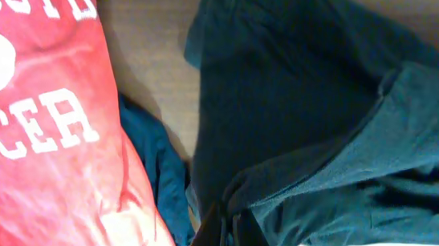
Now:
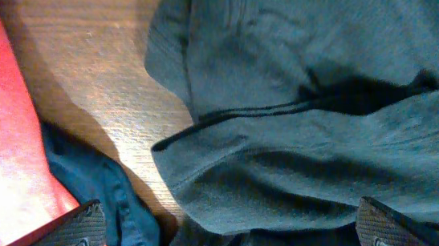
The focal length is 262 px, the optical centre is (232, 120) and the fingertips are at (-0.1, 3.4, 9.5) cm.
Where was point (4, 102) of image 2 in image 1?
[100, 75]
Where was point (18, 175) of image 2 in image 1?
[103, 122]
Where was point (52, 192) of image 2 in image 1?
[120, 136]
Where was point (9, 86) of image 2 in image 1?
[103, 66]
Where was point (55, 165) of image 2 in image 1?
[123, 118]
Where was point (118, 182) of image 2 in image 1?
[160, 134]
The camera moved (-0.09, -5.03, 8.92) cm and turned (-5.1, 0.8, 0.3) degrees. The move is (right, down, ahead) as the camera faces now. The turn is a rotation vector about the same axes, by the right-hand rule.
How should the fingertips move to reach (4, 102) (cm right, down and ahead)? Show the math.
Match in image 1: (100, 75)
Lens distortion: small
Corrected for the turn = (100, 75) rotated by (5.1, -0.8, -0.3) degrees = (92, 51)
Parallax in x = 92 - 4 = 88 px
Pixels from centre = 92 - 232 = -140 px
Depth = (focal length * move right - pixels from centre * move ahead) / parallax = (262 * (-0.09) - (-140) * 8.92) / 88 = (-23.58 - (-1248.8)) / 88 = 1225.22 / 88 = 13.9 cm
Right of the camera: about -12.3 cm
Down from the camera: about -1.0 cm
Offset = (right, down, depth) - fingertips = (-12.3, -1.0, 13.9) - (-0.1, 3.4, 9.5) = (-12.2, -4.4, 4.4) cm
Would the fingertips close on that exact spot? no
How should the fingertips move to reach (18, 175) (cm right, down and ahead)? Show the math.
Match in image 1: (103, 122)
Lens distortion: small
Corrected for the turn = (103, 122) rotated by (5.1, -0.8, -0.3) degrees = (98, 99)
Parallax in x = 98 - 18 = 80 px
Pixels from centre = 98 - 232 = -134 px
Depth = (focal length * move right - pixels from centre * move ahead) / parallax = (262 * (-0.09) - (-134) * 8.92) / 80 = (-23.58 - (-1195.28)) / 80 = 1171.7 / 80 = 14.6 cm
Right of the camera: about -12.1 cm
Down from the camera: about 3.2 cm
Offset = (right, down, depth) - fingertips = (-12.1, 3.2, 14.6) - (-0.1, 3.4, 9.5) = (-12.0, -0.2, 5.1) cm
Would the fingertips close on that exact spot? no
